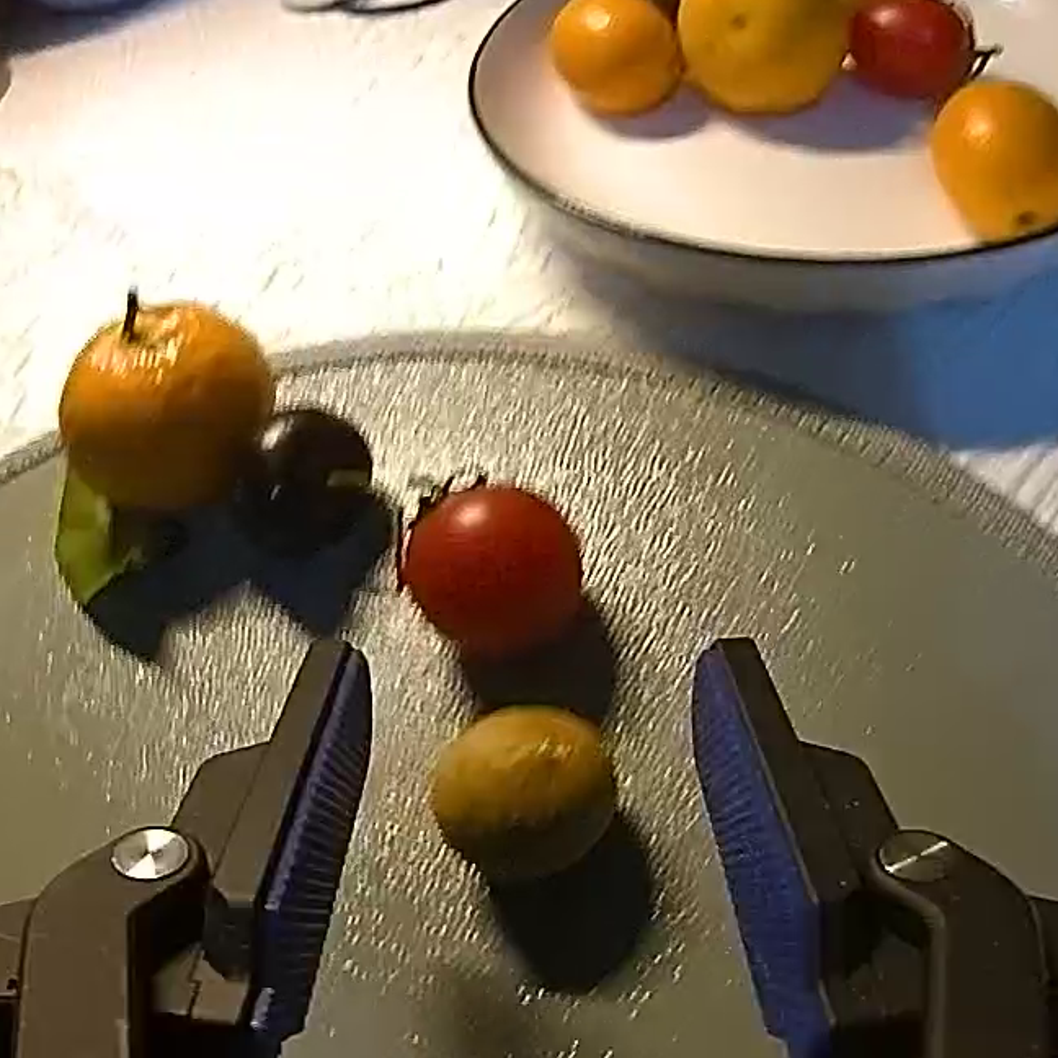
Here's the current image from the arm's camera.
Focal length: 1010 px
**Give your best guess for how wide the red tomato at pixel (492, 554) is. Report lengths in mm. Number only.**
26

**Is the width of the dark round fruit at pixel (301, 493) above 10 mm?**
yes

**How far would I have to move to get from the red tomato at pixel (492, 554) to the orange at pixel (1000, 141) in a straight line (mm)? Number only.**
132

